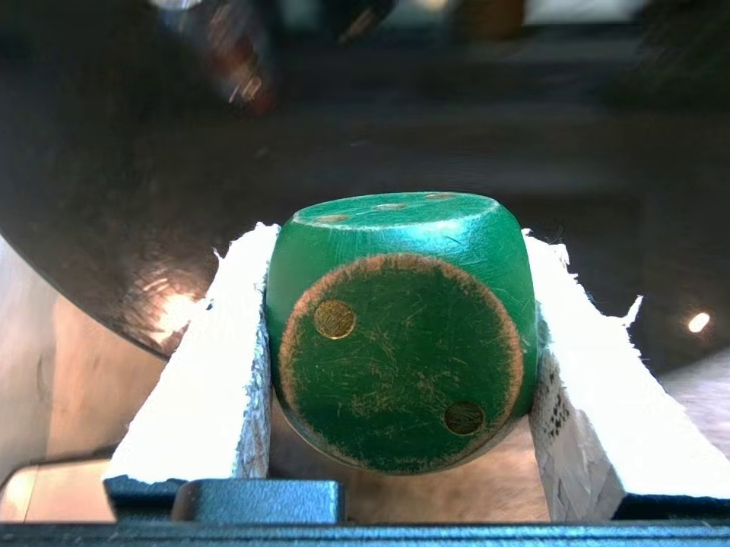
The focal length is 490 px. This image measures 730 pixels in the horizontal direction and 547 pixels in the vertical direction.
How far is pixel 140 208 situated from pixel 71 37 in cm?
18.3

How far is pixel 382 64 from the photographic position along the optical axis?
0.40 m

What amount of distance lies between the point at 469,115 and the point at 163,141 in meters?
0.25

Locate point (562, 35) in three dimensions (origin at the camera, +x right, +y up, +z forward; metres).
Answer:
(0.157, 0.190, 0.393)

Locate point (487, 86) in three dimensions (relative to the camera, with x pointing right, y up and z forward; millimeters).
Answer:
(97, 149, 392)

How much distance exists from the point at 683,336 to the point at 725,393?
517mm

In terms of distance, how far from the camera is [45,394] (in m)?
0.83

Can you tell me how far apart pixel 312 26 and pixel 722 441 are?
31.24 inches

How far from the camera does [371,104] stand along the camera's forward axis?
1.307ft

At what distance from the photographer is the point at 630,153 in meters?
0.37

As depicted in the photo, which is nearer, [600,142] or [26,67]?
[600,142]

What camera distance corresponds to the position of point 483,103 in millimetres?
389

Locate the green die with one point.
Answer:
(404,334)

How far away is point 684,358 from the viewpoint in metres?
0.34

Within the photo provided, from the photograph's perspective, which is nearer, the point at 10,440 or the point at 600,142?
the point at 600,142

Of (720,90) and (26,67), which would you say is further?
(26,67)

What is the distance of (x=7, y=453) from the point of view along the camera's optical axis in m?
0.82

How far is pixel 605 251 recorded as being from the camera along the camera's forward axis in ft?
1.18
